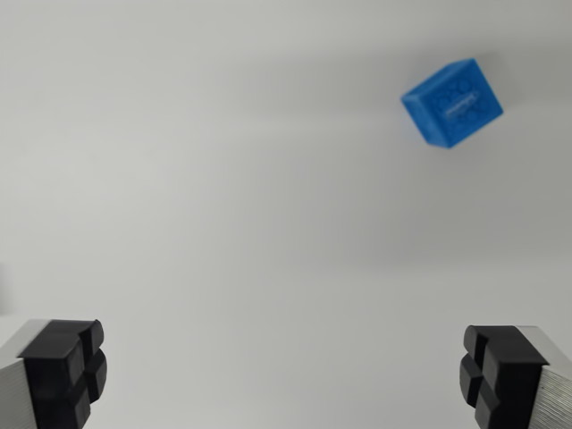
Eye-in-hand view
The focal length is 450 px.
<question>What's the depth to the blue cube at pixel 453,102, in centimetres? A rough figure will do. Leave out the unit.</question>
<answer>38</answer>
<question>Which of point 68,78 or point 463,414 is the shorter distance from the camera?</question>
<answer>point 68,78</answer>
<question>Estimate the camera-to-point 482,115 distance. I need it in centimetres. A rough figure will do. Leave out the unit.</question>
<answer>38</answer>
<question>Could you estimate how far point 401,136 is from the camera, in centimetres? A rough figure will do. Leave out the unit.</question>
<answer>44</answer>
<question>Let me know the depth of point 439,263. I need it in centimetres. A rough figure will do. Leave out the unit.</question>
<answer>47</answer>
